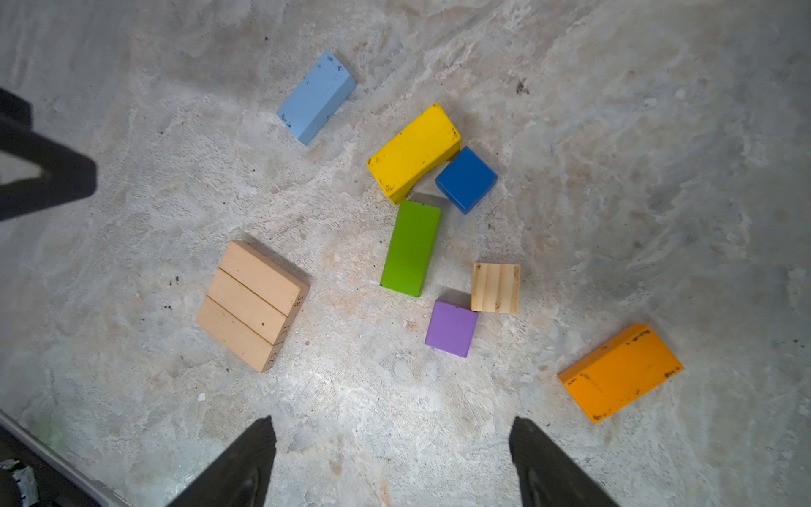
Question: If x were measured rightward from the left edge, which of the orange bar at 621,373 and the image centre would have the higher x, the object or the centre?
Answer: The object

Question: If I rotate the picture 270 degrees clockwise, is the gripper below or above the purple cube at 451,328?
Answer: Below

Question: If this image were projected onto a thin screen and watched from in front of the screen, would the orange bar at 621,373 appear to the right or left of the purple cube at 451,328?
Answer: Right

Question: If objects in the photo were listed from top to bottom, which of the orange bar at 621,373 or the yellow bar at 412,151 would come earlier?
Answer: The yellow bar

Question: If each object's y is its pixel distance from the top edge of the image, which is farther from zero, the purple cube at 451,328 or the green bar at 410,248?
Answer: The purple cube

